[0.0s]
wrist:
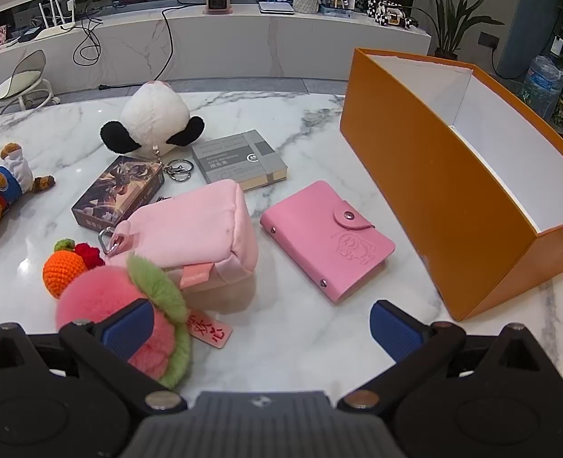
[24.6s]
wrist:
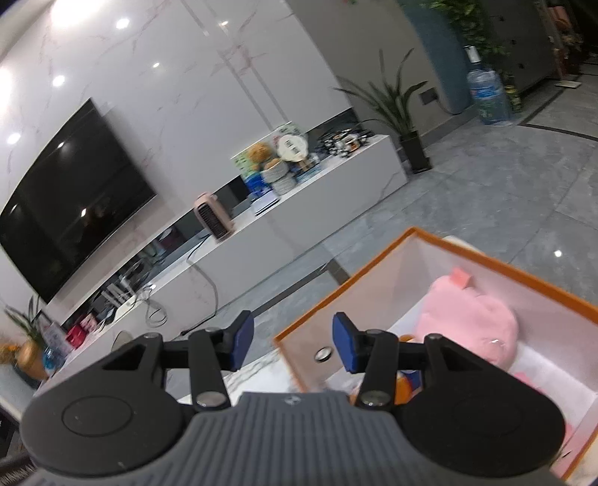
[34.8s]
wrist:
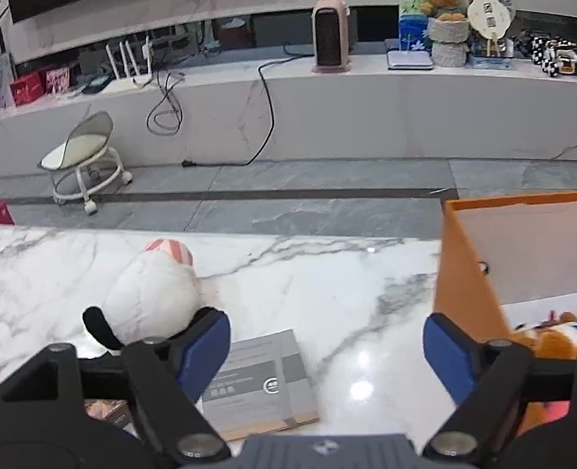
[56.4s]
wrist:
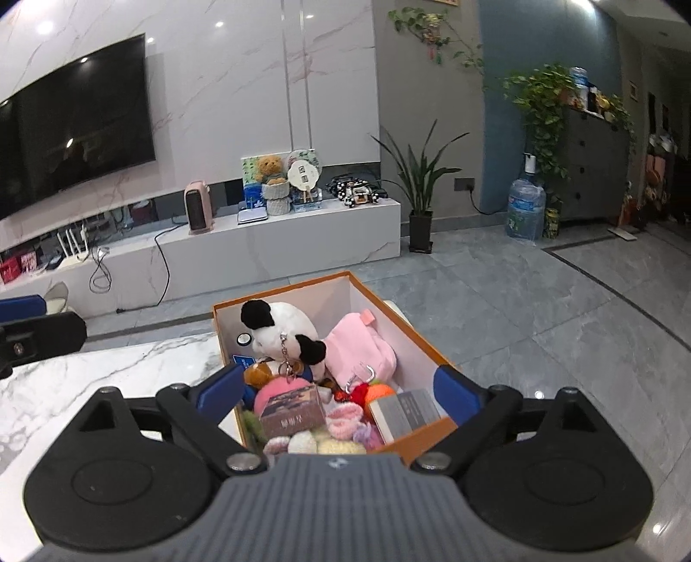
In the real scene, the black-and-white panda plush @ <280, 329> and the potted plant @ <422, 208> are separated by 1533 millimetres, point to point.
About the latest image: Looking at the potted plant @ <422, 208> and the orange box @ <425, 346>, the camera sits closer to the orange box.
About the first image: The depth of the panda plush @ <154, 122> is 324 millimetres.
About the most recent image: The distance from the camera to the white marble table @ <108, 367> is 475 millimetres.
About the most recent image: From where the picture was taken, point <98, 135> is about 1125 millimetres away.
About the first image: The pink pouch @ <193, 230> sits 230 millimetres from the camera.
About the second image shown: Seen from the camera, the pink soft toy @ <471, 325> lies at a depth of 234 millimetres.
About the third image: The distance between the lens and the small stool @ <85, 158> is 1349 millimetres.
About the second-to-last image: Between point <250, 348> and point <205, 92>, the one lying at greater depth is point <205, 92>.
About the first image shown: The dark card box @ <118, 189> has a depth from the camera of 294 millimetres.
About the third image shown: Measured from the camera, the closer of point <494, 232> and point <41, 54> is point <494, 232>.
